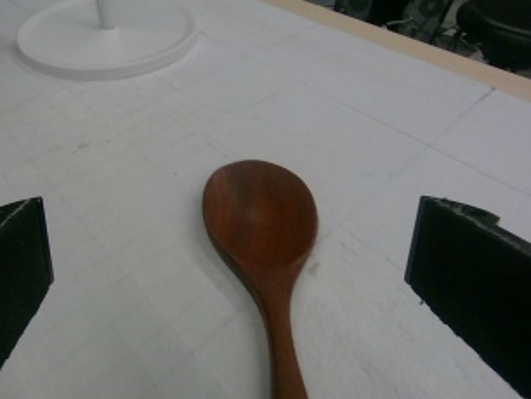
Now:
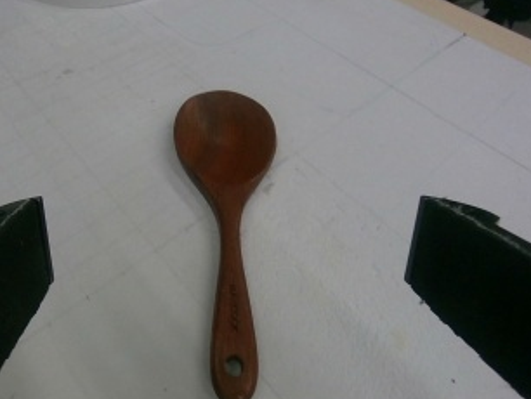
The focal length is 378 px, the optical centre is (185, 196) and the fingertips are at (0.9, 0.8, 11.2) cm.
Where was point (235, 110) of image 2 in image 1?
[267, 180]
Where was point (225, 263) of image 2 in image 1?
[278, 370]
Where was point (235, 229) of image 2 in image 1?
[284, 324]
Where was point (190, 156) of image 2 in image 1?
[222, 236]
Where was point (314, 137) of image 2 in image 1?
[356, 207]
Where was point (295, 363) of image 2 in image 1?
out of view
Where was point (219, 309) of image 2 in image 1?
out of view
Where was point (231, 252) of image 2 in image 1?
[284, 354]
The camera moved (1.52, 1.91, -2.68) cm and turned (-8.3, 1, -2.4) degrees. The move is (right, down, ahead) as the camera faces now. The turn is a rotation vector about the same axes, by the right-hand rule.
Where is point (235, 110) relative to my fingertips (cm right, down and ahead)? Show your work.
In image 1: (267, 180)
Lens distortion: small
Without the rotation = (267, 180) rotated by (8.3, -1, 2.4) degrees = (263, 128)
Shift in x = 263 - 235 = 28 px
Pixels from centre = 263 - 185 = 78 px
Depth = (focal length · move right - pixels from centre · move ahead) / shift = (378 · 1.52 - 78 · (-2.68)) / 28 = (574.56 - (-209.04)) / 28 = 783.6 / 28 = 28.0 cm
Right of the camera = (x - centre x) · depth / focal length = (235 - 185) · 28.0 / 378 = 3.7 cm
Down from the camera = (y - centre y) · depth / focal length = (110 - 196) · 28.0 / 378 = -6.4 cm
Offset = (right, down, depth) - fingertips = (3.7, -6.4, 28.0) - (0.9, 0.8, 11.2) = (2.8, -7.2, 16.8) cm
Between the fingers? no
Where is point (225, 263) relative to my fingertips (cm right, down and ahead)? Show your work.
In image 1: (278, 370)
Lens distortion: small
Without the rotation = (278, 370) rotated by (8.3, -1, 2.4) degrees = (260, 310)
Shift in y = 310 - 263 = 47 px
Pixels from centre = 310 - 196 = 114 px
Depth = (focal length · move down - pixels from centre · move ahead) / shift = (378 · 1.91 - 114 · (-2.68)) / 47 = (721.98 - (-305.52)) / 47 = 1027.5 / 47 = 21.9 cm
Right of the camera = (x - centre x) · depth / focal length = (225 - 185) · 21.9 / 378 = 2.3 cm
Down from the camera = (y - centre y) · depth / focal length = (263 - 196) · 21.9 / 378 = 3.9 cm
Offset = (right, down, depth) - fingertips = (2.3, 3.9, 21.9) - (0.9, 0.8, 11.2) = (1.4, 3.1, 10.7) cm
Between the fingers? no
